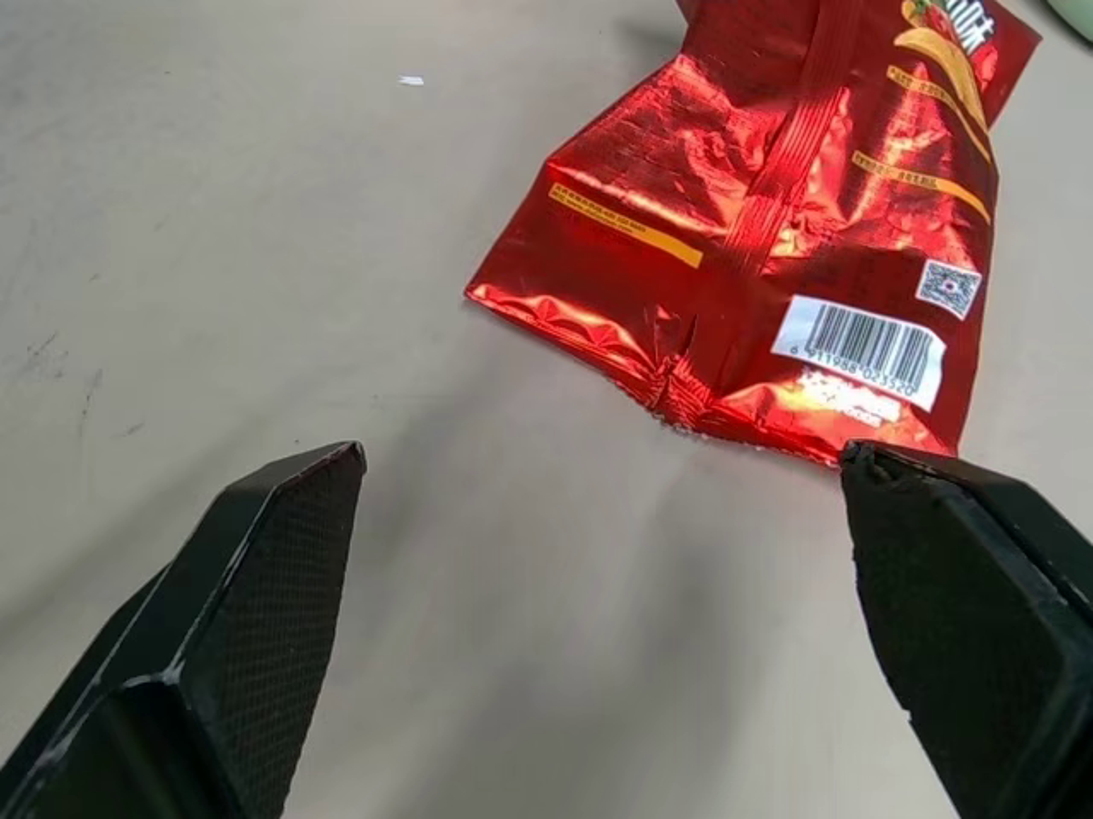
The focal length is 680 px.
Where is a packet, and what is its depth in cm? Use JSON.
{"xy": [757, 243], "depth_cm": 17.0}
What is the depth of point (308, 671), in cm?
7.8
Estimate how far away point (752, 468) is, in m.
0.164
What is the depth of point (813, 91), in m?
0.177
